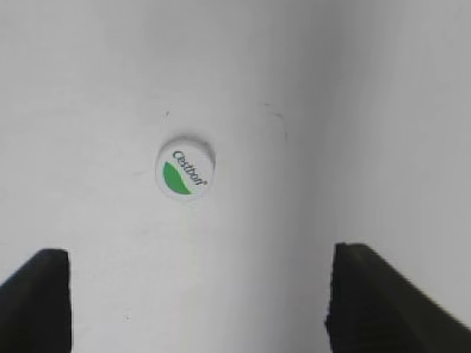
Input: How wide does the hand have to open to take the white cap @ (185, 162), in cm?
Output: roughly 2.9cm
Input: depth of the white cap @ (185, 162)
(Unit: cm)
Output: roughly 29.3cm
